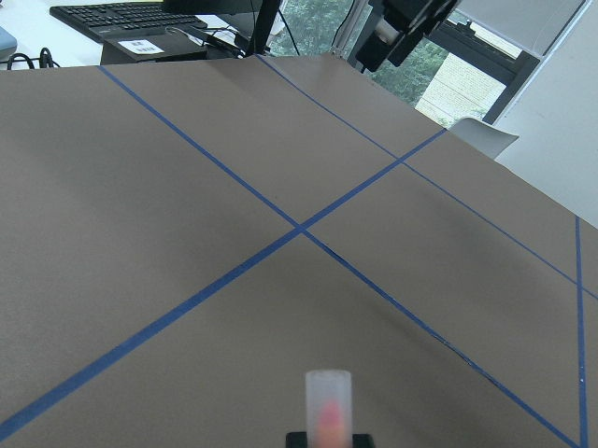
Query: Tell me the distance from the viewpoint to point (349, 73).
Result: Somewhere near 47.5 inches.
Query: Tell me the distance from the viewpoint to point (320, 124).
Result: Somewhere near 32.9 inches.
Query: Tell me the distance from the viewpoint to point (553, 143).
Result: Somewhere near 74.8 inches.
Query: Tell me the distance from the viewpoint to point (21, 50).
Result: Somewhere near 30.8 inches.
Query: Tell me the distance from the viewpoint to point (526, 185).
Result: Somewhere near 44.4 inches.
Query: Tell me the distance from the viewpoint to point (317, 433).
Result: Somewhere near 5.8 inches.
